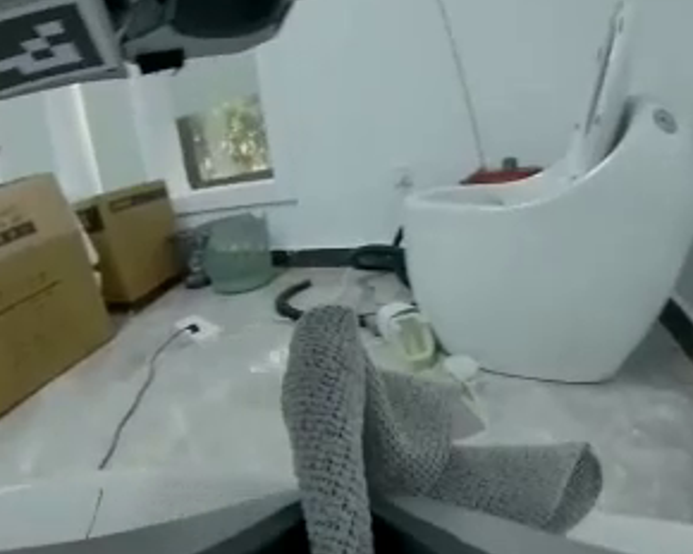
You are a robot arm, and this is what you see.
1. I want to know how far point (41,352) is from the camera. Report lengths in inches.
Point (41,352) is at a depth of 41.4 inches.
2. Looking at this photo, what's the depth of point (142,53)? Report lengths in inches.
From where the picture was taken, point (142,53) is about 5.1 inches away.
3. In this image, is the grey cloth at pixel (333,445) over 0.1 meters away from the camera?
no
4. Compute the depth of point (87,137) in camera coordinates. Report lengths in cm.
Point (87,137) is at a depth of 245.8 centimeters.
